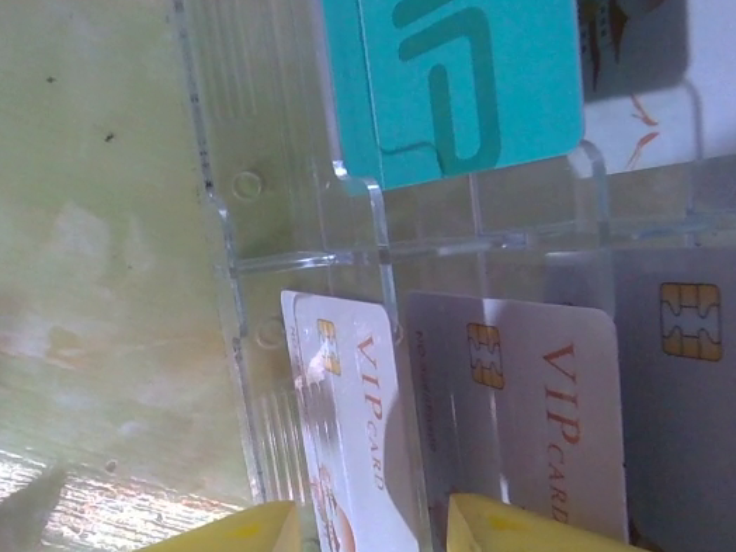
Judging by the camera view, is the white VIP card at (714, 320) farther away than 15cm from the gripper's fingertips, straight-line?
Nope.
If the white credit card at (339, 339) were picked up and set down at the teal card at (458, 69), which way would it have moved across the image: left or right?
right
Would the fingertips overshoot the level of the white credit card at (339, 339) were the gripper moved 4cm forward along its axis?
Yep.
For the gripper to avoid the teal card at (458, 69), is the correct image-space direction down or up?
down
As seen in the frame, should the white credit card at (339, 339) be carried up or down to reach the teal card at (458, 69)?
up
